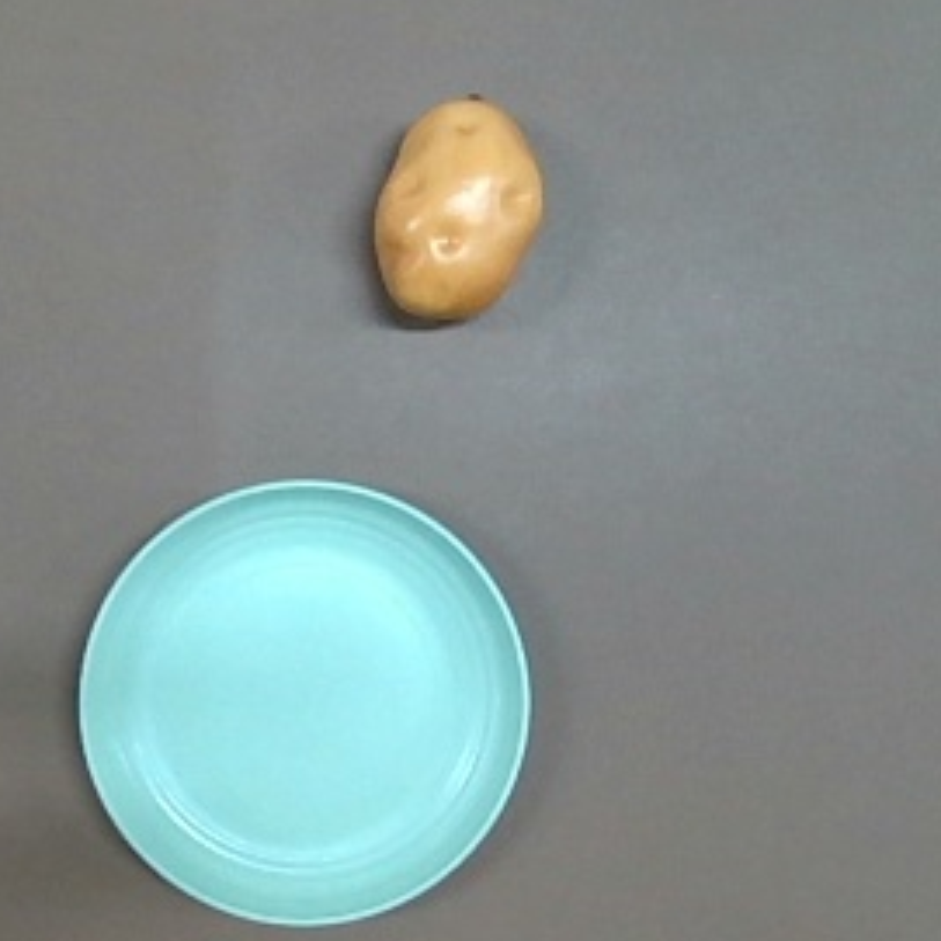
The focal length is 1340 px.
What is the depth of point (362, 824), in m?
0.61
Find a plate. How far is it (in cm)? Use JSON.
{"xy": [307, 699], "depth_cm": 60.5}
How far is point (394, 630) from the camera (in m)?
0.60
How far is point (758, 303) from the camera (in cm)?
60.1
